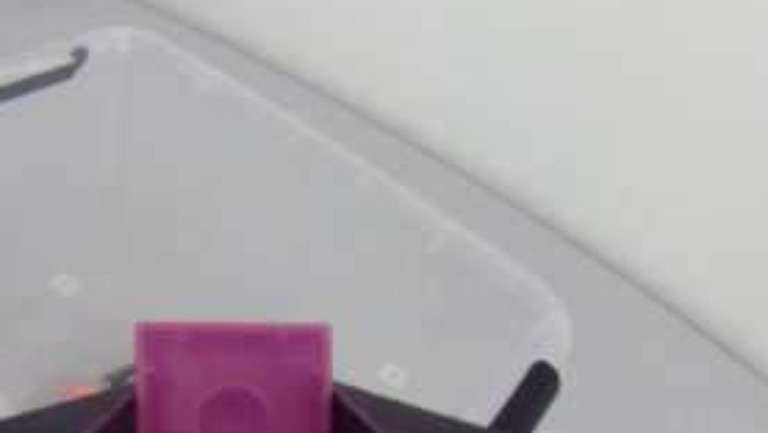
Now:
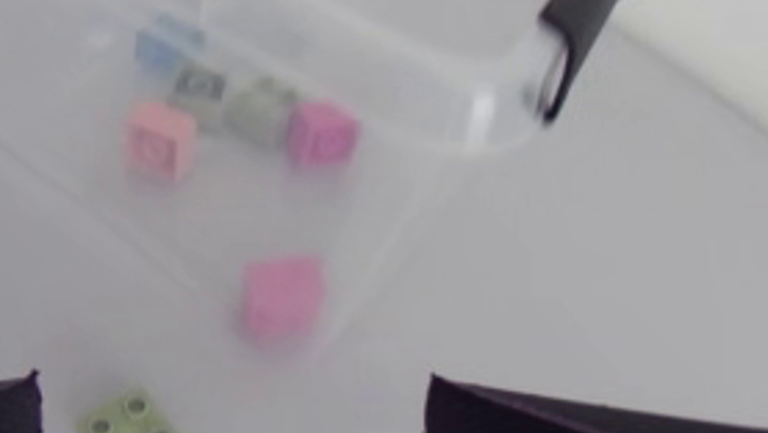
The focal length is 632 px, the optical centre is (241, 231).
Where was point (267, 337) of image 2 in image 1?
out of view
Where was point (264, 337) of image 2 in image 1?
out of view
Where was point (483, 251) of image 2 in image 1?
out of view
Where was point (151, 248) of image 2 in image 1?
out of view
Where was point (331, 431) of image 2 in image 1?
out of view
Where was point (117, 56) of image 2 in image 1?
out of view
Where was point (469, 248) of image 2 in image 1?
out of view
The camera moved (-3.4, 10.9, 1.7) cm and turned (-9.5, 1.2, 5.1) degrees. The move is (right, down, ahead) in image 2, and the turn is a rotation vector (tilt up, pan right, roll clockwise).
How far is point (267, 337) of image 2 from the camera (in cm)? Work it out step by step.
Same point in image 1: out of view, so can't triangulate
Depth ≈ 27.8 cm
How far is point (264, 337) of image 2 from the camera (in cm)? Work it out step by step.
Same point in image 1: out of view, so can't triangulate
Depth ≈ 27.7 cm
